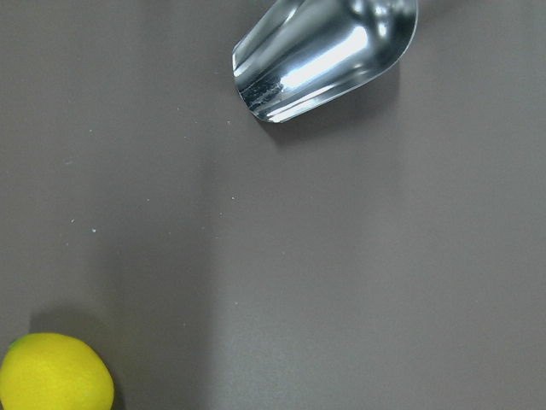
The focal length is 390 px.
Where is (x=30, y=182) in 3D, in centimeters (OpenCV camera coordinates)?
(-20.4, -1.8, 32.9)

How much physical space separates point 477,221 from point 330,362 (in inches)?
6.67

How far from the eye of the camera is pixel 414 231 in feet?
1.080

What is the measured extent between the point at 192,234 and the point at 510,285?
269mm

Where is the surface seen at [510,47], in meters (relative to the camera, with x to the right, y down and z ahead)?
(0.199, -0.132, 0.331)

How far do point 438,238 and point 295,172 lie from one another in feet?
0.429

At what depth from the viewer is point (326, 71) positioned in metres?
0.307

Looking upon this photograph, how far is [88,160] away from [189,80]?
0.108m

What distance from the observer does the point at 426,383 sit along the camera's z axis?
0.328 metres

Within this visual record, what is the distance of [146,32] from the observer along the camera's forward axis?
0.331 metres

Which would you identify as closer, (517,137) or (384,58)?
(384,58)

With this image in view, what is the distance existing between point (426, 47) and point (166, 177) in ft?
0.800

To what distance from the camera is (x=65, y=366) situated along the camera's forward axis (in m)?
0.279

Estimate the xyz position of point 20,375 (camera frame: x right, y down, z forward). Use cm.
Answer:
(-17.6, 11.9, 27.2)

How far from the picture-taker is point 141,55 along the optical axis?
0.331 metres

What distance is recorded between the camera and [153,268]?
0.328 m

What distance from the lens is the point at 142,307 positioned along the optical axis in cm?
32.8

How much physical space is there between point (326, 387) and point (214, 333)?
4.06 inches

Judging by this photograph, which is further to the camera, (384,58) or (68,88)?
(68,88)

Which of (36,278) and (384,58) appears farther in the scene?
(36,278)

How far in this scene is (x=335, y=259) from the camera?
32.9cm
